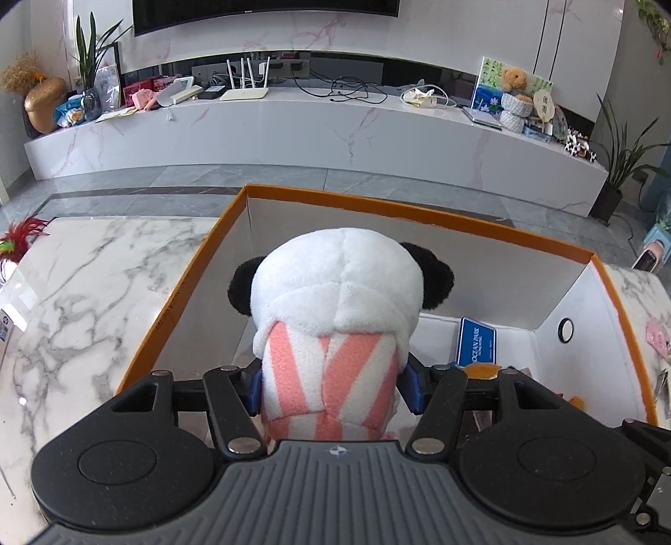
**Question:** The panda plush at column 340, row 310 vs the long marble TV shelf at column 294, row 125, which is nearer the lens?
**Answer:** The panda plush

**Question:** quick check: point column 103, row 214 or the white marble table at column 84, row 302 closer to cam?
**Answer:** The white marble table at column 84, row 302

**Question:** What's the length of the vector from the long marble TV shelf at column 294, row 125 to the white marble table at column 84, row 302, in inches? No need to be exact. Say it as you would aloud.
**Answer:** Forty-two inches

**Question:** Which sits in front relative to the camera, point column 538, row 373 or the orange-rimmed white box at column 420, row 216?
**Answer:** The orange-rimmed white box at column 420, row 216

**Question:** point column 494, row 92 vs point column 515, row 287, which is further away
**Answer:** Point column 494, row 92

